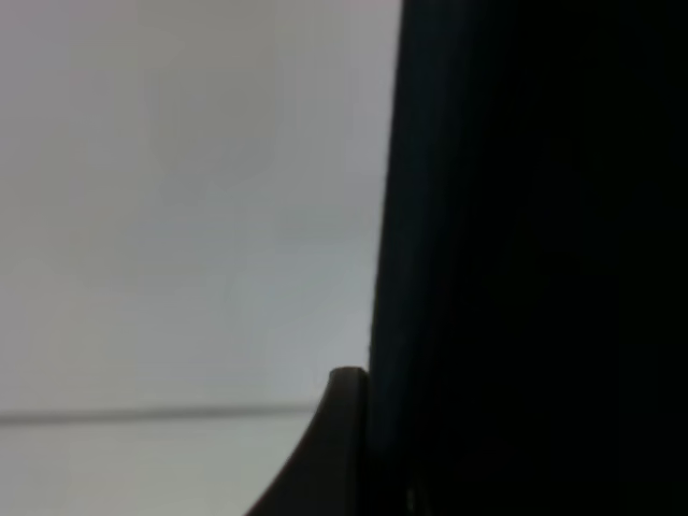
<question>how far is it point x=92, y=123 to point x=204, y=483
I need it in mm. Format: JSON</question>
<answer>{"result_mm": 254}</answer>
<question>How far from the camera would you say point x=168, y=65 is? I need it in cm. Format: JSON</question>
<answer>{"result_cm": 32.3}</answer>
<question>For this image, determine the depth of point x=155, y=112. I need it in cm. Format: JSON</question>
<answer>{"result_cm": 33.0}</answer>
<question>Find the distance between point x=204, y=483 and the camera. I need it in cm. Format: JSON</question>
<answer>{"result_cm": 44.5}</answer>
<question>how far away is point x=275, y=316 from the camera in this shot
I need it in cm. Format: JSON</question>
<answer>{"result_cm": 42.6}</answer>
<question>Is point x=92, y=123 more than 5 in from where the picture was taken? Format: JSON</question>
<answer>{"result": true}</answer>
